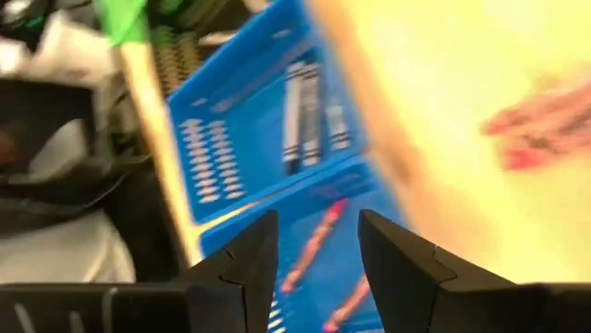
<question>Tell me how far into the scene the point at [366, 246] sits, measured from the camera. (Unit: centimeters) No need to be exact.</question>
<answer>Approximately 10cm.</answer>
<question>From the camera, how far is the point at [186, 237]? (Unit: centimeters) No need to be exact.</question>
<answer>Depth: 33cm.</answer>
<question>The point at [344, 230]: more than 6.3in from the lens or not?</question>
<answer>Yes</answer>
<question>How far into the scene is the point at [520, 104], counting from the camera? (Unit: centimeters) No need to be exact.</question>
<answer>Roughly 16cm.</answer>
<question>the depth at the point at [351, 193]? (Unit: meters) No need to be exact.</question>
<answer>The depth is 0.20m.</answer>
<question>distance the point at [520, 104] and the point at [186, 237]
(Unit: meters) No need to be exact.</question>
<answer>Around 0.31m, point to point.</answer>
